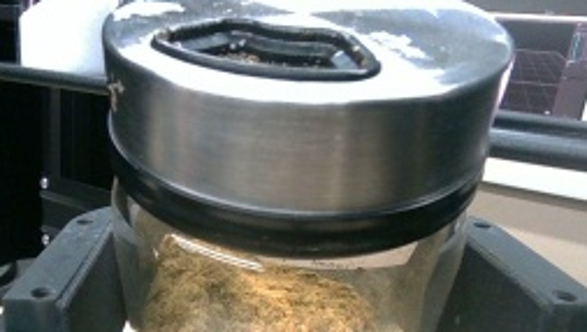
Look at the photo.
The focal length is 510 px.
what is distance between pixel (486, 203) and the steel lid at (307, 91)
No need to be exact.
Around 150 centimetres
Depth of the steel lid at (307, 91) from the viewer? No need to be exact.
Around 6 centimetres
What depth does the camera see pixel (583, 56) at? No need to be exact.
Around 197 centimetres
